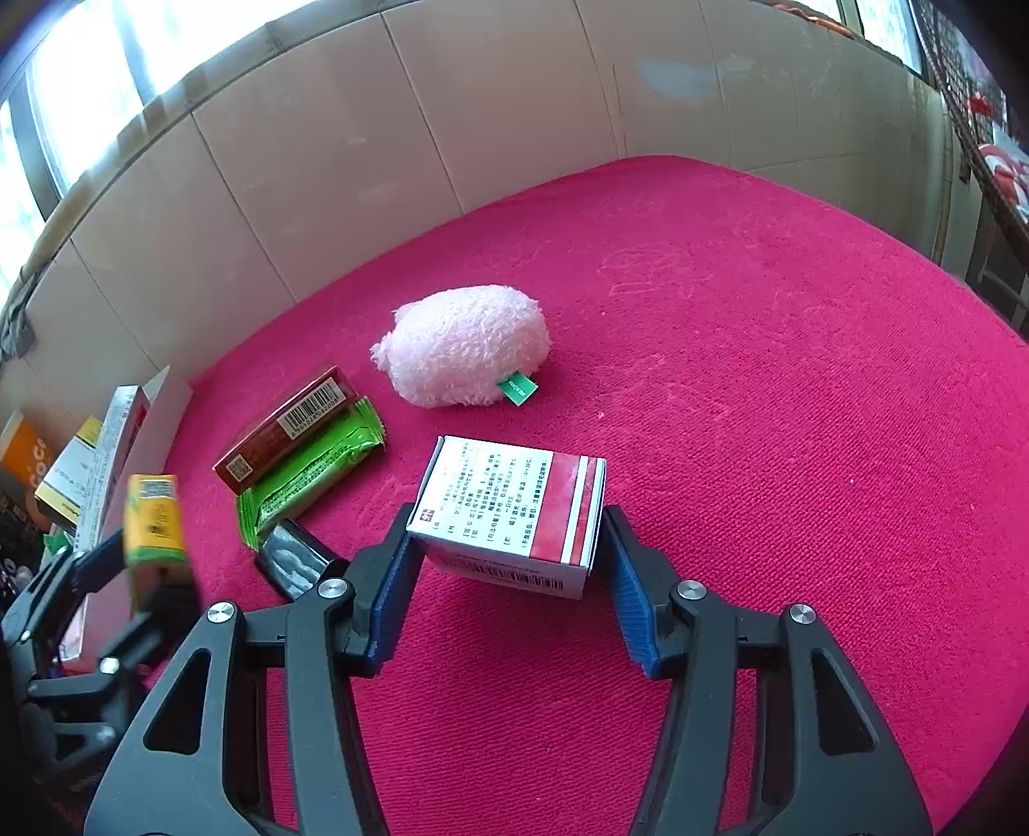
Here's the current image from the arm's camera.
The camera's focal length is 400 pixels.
From the middle of the image, which direction, right or left, should a sideways sweep go so that it reaches the border having never met the green packet at (309, 475)? right
If a hand at the photo's centre retreats from the red-brown carton at (285, 428), does it go right or left? right
On a slide of this picture viewed from its printed side, which way from the green packet at (309, 475) is the pink plush toy, right or left? right
If the arm adds an item to the right end of the row formed by the pink plush toy and the black plug adapter, which one does it go next to, the pink plush toy or the black plug adapter? the pink plush toy
